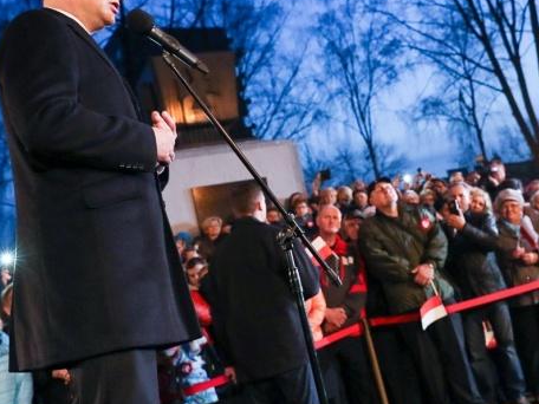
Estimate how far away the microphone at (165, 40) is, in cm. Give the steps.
Opposite edges: (125, 18), (208, 69)
Real span parallel to the image plane ≈ 40.8 cm
Span in the image = √((208 − 125)² + (69 − 18)²) = 97 px
Focal length ≈ 780 px
Depth = focal length × real span ÷ span in the image = 780 × 40.8 ÷ 97 = 328.1 cm
